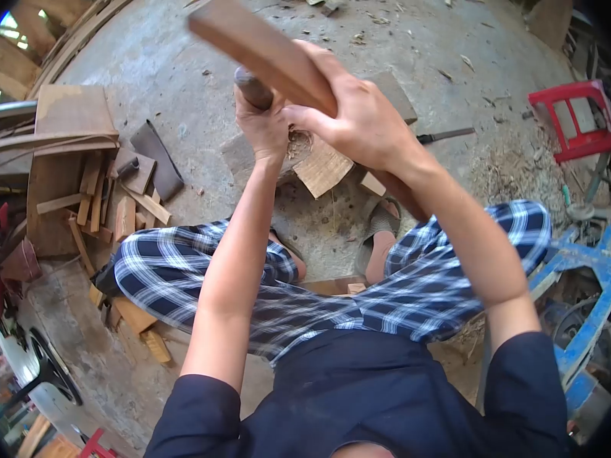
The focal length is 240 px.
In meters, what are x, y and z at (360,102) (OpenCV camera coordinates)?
(0.047, -0.105, 0.172)

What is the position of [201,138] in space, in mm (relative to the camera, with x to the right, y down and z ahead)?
(-318, -281, 634)

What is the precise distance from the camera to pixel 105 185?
635 mm

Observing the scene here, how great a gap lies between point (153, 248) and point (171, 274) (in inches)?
1.94

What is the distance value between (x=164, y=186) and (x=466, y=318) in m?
0.849

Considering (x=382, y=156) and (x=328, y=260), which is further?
(x=328, y=260)

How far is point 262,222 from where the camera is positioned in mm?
302

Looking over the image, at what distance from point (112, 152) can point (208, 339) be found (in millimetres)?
819

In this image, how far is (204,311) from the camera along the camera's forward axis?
0.246 m

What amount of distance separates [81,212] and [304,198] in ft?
2.757

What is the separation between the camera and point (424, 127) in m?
0.603

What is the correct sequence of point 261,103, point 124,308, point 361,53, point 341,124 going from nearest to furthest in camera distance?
point 341,124 → point 261,103 → point 361,53 → point 124,308

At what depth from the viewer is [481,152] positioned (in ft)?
2.001

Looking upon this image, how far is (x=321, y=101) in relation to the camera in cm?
19.0

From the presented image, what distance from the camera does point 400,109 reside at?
46.9 cm

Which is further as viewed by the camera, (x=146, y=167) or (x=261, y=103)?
(x=146, y=167)

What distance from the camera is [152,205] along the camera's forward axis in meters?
0.632

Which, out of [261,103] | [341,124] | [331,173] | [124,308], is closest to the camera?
[341,124]

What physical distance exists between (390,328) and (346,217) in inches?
14.71

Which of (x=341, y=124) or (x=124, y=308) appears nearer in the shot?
(x=341, y=124)

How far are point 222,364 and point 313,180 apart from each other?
0.393 metres

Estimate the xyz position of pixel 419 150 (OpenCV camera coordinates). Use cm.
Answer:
(10.2, -7.0, 18.5)

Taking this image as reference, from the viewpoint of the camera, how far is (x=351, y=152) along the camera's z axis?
0.629ft
